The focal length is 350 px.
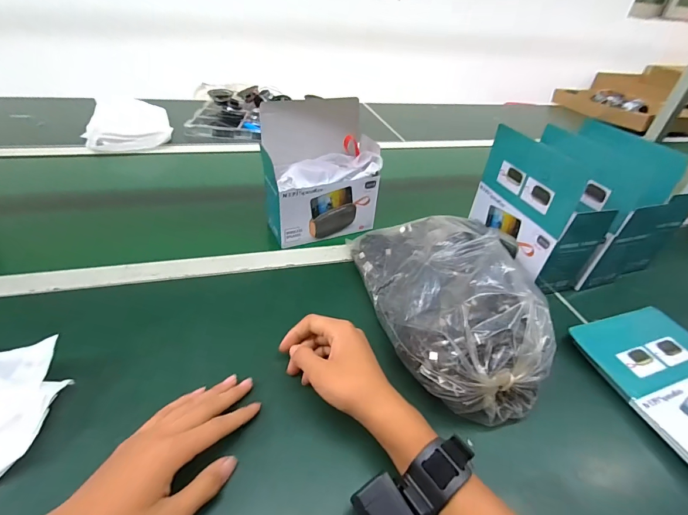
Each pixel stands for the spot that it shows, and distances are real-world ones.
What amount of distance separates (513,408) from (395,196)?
1.497 feet

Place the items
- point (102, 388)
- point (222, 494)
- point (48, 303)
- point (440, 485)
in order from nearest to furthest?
point (440, 485)
point (222, 494)
point (102, 388)
point (48, 303)

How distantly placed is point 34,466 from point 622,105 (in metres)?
2.081

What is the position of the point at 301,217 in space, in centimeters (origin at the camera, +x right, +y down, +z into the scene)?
(-6.6, -6.2, 55.1)

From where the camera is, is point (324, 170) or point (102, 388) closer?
point (102, 388)

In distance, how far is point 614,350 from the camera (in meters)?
0.439

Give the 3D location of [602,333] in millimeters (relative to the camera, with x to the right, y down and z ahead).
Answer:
(334, 98, 457)

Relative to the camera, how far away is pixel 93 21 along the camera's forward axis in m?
1.443

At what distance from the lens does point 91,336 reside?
15.17 inches

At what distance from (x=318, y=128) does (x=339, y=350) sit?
0.387 m

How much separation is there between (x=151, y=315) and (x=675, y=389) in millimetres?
621

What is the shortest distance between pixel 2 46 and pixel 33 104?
43.9cm

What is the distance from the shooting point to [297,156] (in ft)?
1.900

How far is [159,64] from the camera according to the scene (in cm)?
183.9

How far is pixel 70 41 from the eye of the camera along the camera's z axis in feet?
4.548

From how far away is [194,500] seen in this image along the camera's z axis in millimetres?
280

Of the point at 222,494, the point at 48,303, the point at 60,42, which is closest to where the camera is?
the point at 222,494

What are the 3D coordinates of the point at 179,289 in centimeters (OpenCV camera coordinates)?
(-22.4, 4.4, 48.2)

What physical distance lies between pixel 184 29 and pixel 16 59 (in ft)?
3.015

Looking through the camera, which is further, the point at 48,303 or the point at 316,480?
the point at 48,303

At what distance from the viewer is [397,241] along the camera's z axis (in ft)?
1.643

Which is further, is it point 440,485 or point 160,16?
point 160,16

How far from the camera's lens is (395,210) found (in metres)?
0.724
